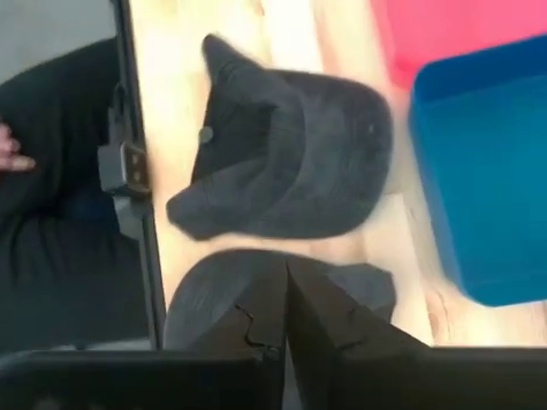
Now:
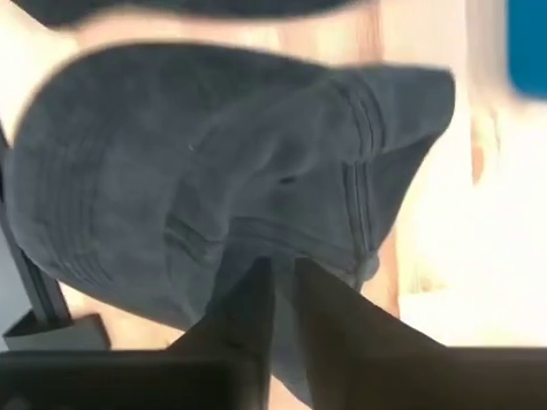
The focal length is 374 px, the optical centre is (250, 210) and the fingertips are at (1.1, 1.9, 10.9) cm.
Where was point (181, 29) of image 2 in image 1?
[257, 243]
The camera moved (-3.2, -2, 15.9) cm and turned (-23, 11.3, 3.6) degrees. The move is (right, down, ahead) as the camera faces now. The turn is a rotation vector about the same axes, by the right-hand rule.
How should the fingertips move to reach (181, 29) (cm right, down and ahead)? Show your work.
Match in image 1: (257, 243)
Lens distortion: small
With the camera's turn undone = (257, 243) rotated by (23, -11.3, -3.6) degrees = (177, 90)
Shift in y = 90 − 29 = 61 px
Pixels from centre = 90 − 210 = -120 px
Depth = (focal length × move down − pixels from centre × move ahead) / shift = (374 × (-2) − (-120) × 15.9) / 61 = (-748 − (-1908)) / 61 = 1160 / 61 = 19.0 cm
Right of the camera = (x − centre x) × depth / focal length = (181 − 250) × 19.0 / 374 = -3.5 cm
Down from the camera = (y − centre y) × depth / focal length = (29 − 210) × 19.0 / 374 = -9.2 cm
Offset = (right, down, depth) − fingertips = (-3.5, -9.2, 19.0) − (1.1, 1.9, 10.9) = (-4.6, -11.1, 8.1) cm
Would the fingertips close on that exact spot? no
